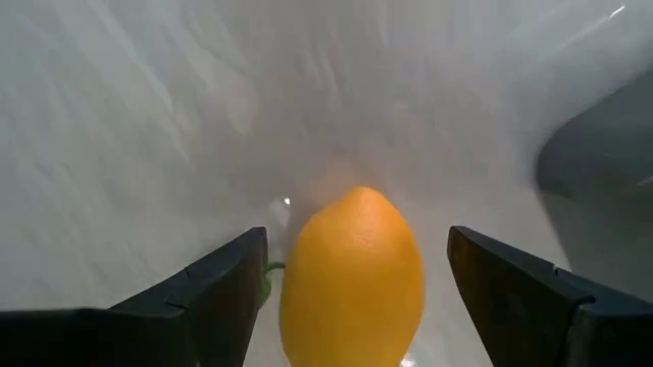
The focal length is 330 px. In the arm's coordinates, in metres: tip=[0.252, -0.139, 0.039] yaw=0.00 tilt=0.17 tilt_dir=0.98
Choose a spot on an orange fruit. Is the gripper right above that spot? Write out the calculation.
Orange fruit: at (351, 275)
Where the gripper would land: (359, 229)
Gap right in the image ≈ -0.004 m
Gap up in the image ≈ -0.015 m
Image right, in the arm's axes = (cos(yaw), sin(yaw)) = (cos(0.00), sin(0.00)) = (1.000, 0.000)
Image up, in the arm's axes = (-sin(yaw), cos(yaw)) = (0.000, 1.000)
Move = gap right × image right + gap up × image up = -0.004 × (1.000, 0.000) + (-0.015) × (0.000, 1.000) = (-0.004, -0.015) m
Goal = tip + move = (0.252, -0.139) + (-0.004, -0.015) = (0.248, -0.154) m
Distance to move = √((-0.004)² + (-0.015)²) = 0.016 m
Lined up (within 0.02 m)? 0.016 < 0.02, so yes
